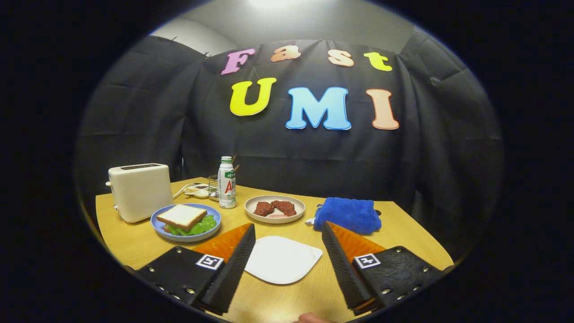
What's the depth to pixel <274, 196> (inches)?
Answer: Approximately 23.6 in.
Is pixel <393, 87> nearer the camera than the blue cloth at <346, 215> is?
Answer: No.
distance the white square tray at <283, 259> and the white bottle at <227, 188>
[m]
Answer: Approximately 0.336 m.
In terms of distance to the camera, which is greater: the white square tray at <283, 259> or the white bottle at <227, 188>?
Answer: The white bottle.
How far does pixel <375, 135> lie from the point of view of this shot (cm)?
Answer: Approximately 67.6 cm.
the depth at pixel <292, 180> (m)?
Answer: Approximately 0.788 m.
